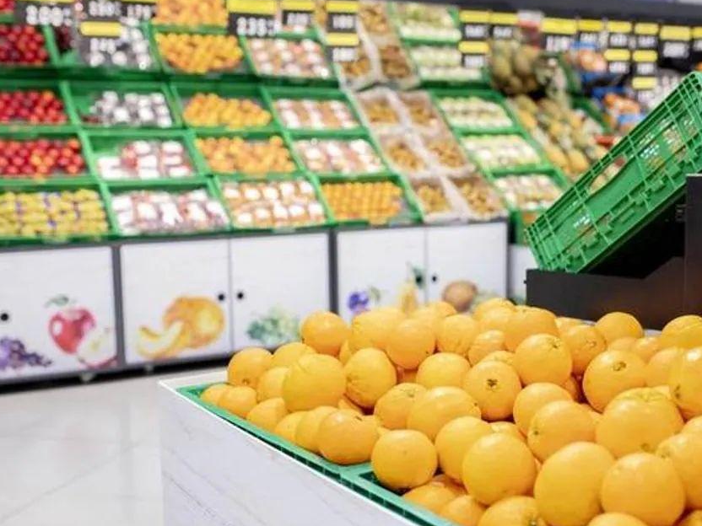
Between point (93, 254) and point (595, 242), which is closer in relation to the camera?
point (595, 242)

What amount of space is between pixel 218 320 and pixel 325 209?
47.2 inches

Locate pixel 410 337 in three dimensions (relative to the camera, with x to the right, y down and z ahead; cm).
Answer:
(14, 17, 217)

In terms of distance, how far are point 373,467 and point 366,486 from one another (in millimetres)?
45

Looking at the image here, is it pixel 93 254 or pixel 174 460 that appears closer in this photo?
pixel 174 460

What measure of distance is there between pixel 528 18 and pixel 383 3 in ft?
4.47

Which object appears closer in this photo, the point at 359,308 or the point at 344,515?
the point at 344,515

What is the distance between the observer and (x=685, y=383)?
5.22 feet

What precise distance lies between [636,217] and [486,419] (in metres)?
0.98

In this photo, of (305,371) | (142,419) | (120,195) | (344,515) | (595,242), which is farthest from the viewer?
(120,195)

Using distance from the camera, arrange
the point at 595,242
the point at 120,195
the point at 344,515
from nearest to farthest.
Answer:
the point at 344,515 → the point at 595,242 → the point at 120,195

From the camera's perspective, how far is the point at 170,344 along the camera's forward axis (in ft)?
21.5

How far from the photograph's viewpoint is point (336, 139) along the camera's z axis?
26.5 ft

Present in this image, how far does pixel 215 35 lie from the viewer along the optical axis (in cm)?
787

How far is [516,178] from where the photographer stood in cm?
841

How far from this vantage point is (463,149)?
8310mm

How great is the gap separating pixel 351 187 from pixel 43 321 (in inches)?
102

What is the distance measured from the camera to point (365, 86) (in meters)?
8.59

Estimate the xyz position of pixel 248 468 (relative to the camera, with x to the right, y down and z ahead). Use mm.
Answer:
(-219, 440, 2048)

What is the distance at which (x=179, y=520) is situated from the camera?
245cm

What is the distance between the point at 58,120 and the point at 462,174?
10.7 feet

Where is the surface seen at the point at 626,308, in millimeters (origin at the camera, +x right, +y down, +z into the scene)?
(785, 128, 2687)

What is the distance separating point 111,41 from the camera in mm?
6900
